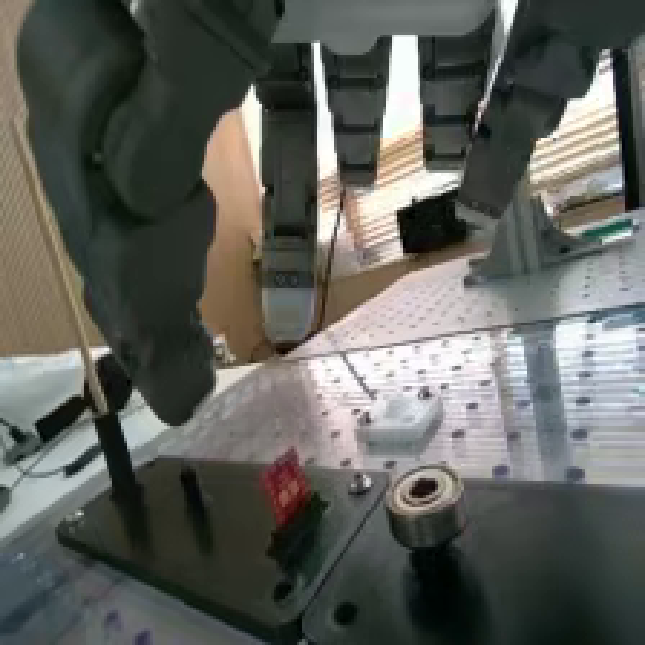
From the camera's viewpoint, the farther of the dark plate at pixel [171, 565] and the metal bearing at pixel [424, 505] is the dark plate.
The estimated depth of the black holder at pixel [298, 534] from the camera is 14.7 centimeters.
Of the surface at [38, 352] and the red circuit board at pixel [286, 488], the one nearer the lens is the red circuit board at pixel [286, 488].
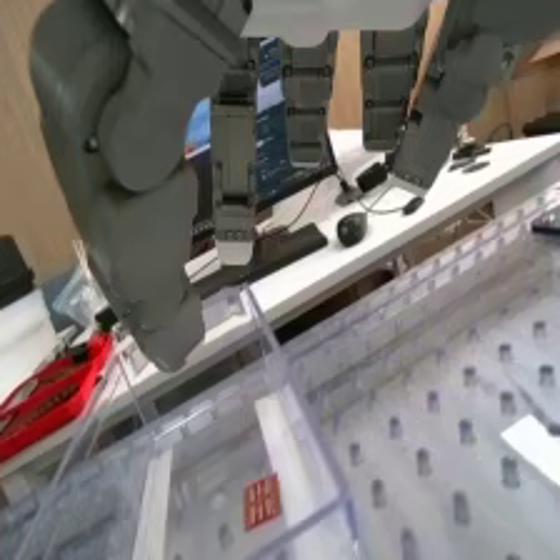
From the camera's viewpoint, the farther of the surface at [383, 291] and the surface at [261, 441] is the surface at [383, 291].
The estimated depth of the surface at [516, 493] from the camera is 13.0 centimeters.
Of the surface at [311, 208] and the surface at [236, 471], the one nearer the lens is the surface at [236, 471].
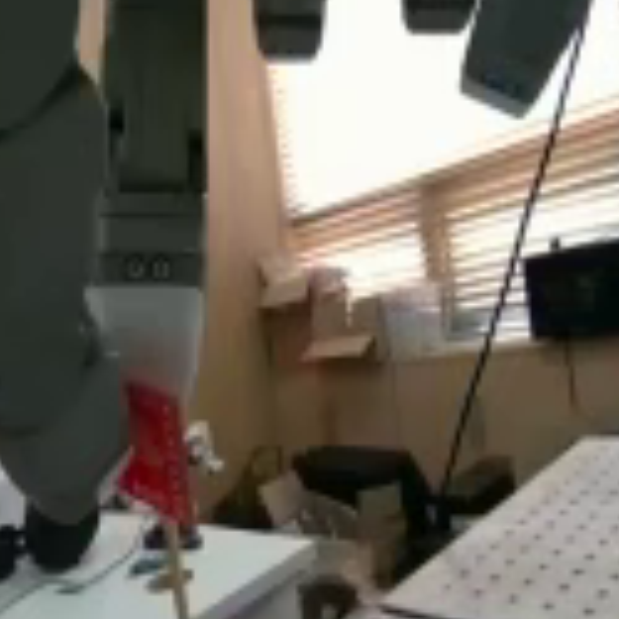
From the camera's viewpoint, the farther of the surface at [472, 210] and the surface at [264, 180] is the surface at [264, 180].
The estimated depth of the surface at [522, 463] from the camera is 279.4 centimeters.
Of the surface at [299, 512] and the surface at [289, 195], the one nearer the lens is the surface at [299, 512].
